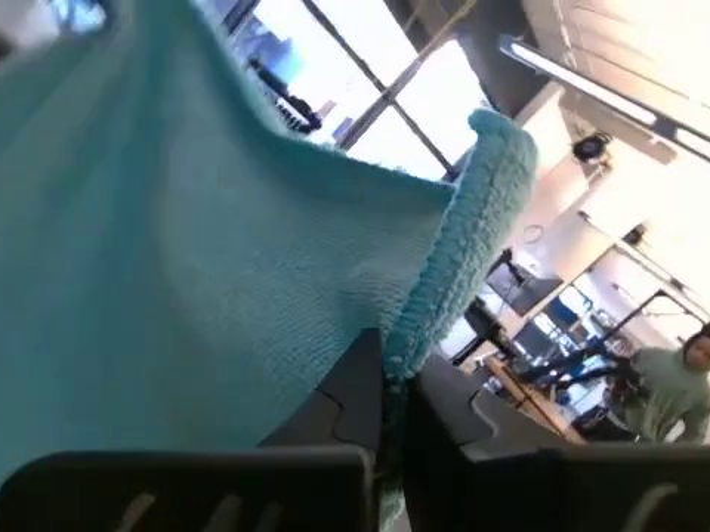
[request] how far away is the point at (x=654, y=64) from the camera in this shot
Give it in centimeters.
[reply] 366.7 cm
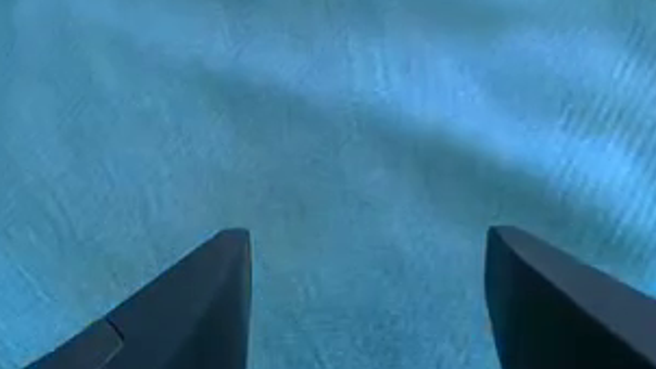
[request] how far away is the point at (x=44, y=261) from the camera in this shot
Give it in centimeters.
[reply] 13.4 cm
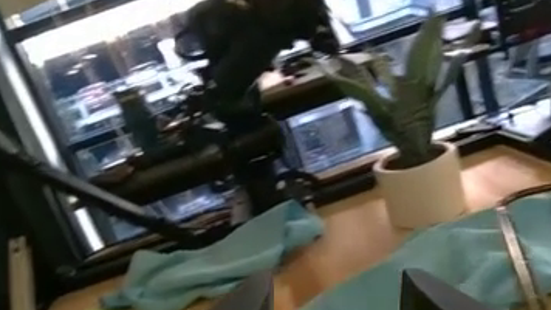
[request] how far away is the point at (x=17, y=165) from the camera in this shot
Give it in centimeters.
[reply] 75.5 cm
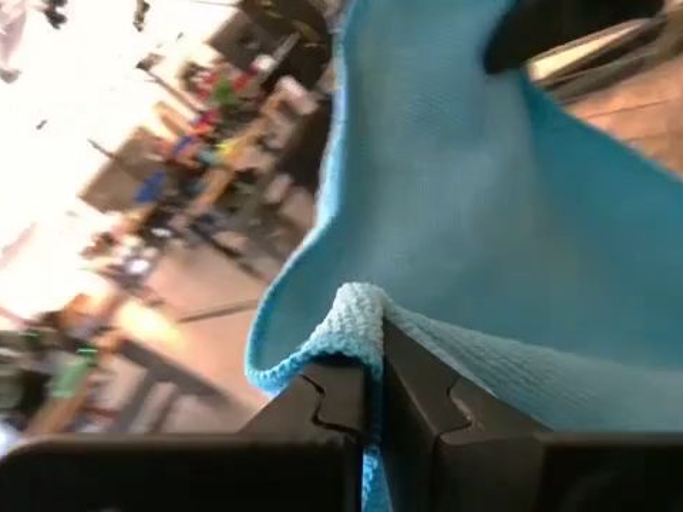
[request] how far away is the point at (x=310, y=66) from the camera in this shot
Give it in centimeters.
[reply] 401.2 cm
